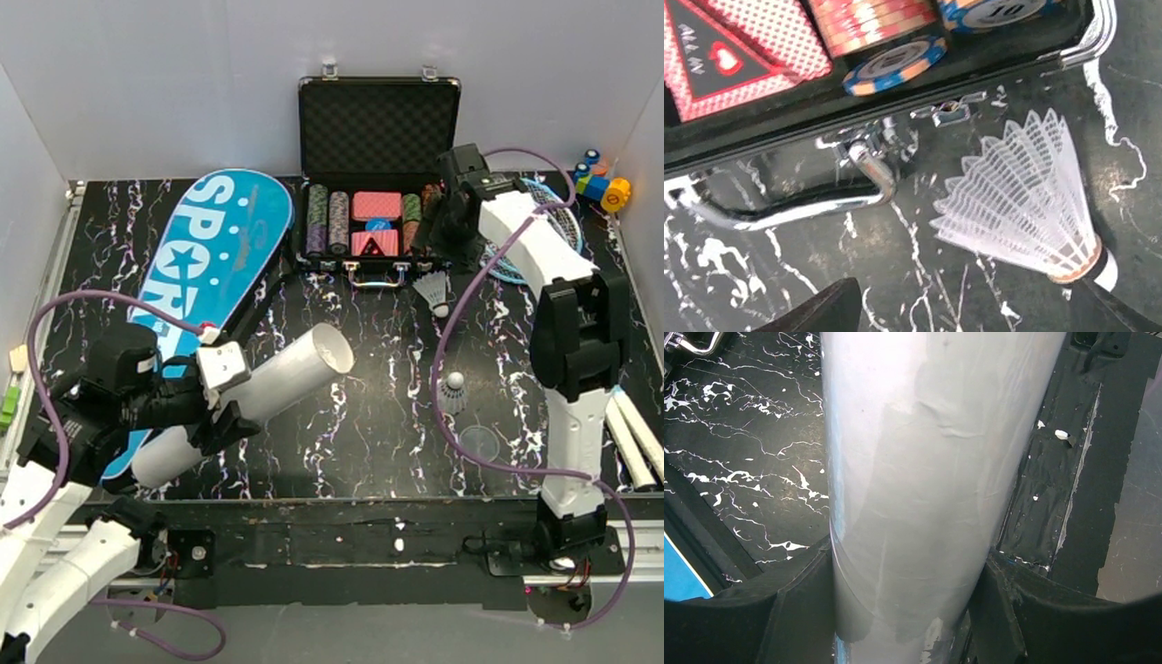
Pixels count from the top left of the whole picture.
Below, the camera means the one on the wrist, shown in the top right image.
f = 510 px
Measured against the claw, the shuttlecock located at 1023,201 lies right.
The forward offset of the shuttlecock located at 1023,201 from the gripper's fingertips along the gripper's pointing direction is 7.0 cm.
